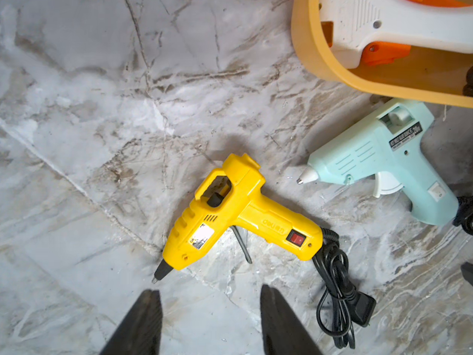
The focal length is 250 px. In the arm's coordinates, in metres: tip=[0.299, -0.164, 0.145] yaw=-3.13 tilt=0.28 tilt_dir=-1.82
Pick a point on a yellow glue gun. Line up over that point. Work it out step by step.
Yellow glue gun: pixel (230, 202)
Going straight down, the gripper lands at: (201, 193)
Error right in the image ≈ 0.023 m
Error up in the image ≈ -0.003 m
Image right, in the arm's axes = (cos(yaw), sin(yaw)) = (cos(-3.13), sin(-3.13)) = (-1.000, -0.012)
Image up, in the arm's axes = (-sin(yaw), cos(yaw)) = (0.012, -1.000)
Move = error right * image right + error up * image up = 0.023 * (-1.000, -0.012) + (-0.003) * (0.012, -1.000) = (-0.023, 0.003) m
Goal = tip + move = (0.299, -0.164) + (-0.023, 0.003) = (0.276, -0.161) m
Length of the move = sqrt((-0.023)^2 + 0.003^2) = 0.023 m
Lined up already (within 0.02 m)? 0.023 >= 0.02, so no
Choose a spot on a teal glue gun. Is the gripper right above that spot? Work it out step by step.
Teal glue gun: pixel (379, 147)
Going straight down, the gripper lands at: (201, 193)
Error right in the image ≈ 0.137 m
Error up in the image ≈ 0.037 m
Image right, in the arm's axes = (cos(yaw), sin(yaw)) = (cos(-3.13), sin(-3.13)) = (-1.000, -0.012)
Image up, in the arm's axes = (-sin(yaw), cos(yaw)) = (0.012, -1.000)
Move = error right * image right + error up * image up = 0.137 * (-1.000, -0.012) + 0.037 * (0.012, -1.000) = (-0.137, -0.039) m
Goal = tip + move = (0.299, -0.164) + (-0.137, -0.039) = (0.162, -0.203) m
Length of the move = sqrt((-0.137)^2 + (-0.039)^2) = 0.142 m
Lined up (within 0.02 m)? 0.142 >= 0.02, so no
